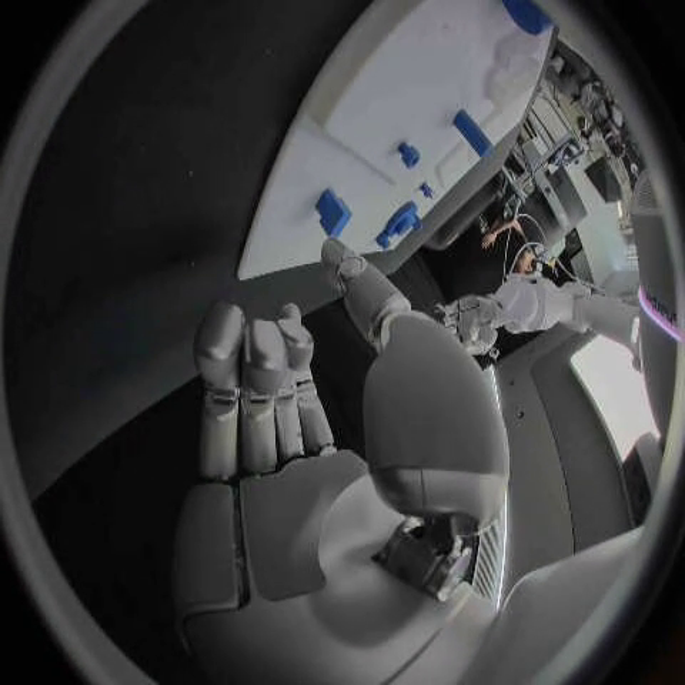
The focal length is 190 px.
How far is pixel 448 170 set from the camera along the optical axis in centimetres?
20.7

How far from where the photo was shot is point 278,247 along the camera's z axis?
157 mm

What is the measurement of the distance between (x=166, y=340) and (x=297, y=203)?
0.499 ft

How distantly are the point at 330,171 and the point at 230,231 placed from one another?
77 millimetres

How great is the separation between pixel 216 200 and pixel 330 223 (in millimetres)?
80

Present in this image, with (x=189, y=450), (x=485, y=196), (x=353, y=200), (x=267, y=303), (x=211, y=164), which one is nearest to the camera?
(x=211, y=164)

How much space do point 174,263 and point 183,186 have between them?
0.05 meters

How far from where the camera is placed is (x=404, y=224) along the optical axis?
0.851 ft

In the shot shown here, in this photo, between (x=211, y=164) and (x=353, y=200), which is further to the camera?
(x=353, y=200)

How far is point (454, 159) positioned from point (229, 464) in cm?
33.5

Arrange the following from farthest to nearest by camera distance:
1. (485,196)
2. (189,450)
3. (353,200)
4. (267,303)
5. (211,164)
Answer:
(485,196)
(189,450)
(267,303)
(353,200)
(211,164)

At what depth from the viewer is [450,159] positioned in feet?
0.58

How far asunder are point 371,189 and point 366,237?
0.10 m

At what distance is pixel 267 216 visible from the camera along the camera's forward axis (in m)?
0.12

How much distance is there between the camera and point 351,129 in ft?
0.26

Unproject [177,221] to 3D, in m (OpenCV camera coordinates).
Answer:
(-0.087, -0.053, 0.075)

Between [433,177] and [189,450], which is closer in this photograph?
[433,177]

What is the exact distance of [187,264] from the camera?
0.10 meters

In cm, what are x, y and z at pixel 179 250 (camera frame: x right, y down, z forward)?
(-9.7, -4.5, 8.9)

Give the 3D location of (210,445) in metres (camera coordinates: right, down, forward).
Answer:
(-0.057, 0.038, 0.071)

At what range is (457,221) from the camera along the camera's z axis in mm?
1210

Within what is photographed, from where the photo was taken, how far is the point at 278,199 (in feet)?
0.36
